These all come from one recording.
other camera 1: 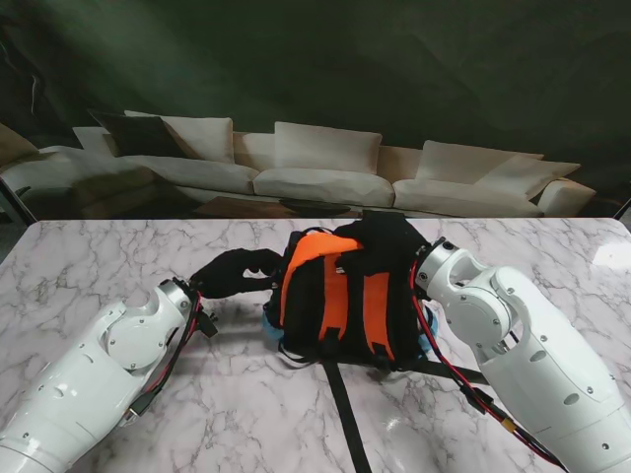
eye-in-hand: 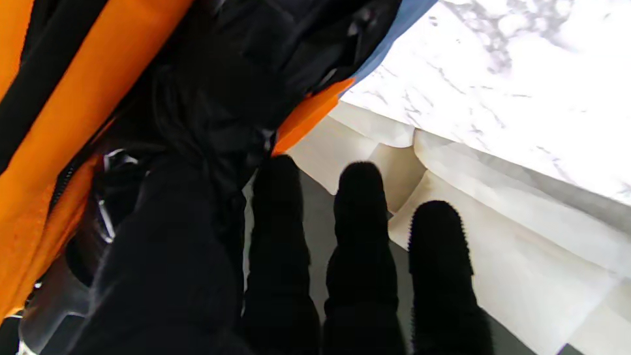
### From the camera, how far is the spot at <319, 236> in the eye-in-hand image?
28.4 inches

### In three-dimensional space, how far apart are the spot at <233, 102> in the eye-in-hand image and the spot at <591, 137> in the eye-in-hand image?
11.6 inches

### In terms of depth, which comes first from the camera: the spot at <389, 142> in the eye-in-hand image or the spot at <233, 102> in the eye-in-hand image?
the spot at <233, 102> in the eye-in-hand image

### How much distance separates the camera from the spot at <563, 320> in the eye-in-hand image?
20.1 inches

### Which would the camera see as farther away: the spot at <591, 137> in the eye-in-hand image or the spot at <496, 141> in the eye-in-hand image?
the spot at <496, 141> in the eye-in-hand image

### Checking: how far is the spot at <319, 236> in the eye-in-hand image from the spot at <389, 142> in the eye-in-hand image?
9.5 inches

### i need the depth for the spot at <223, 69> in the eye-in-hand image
3.2 inches

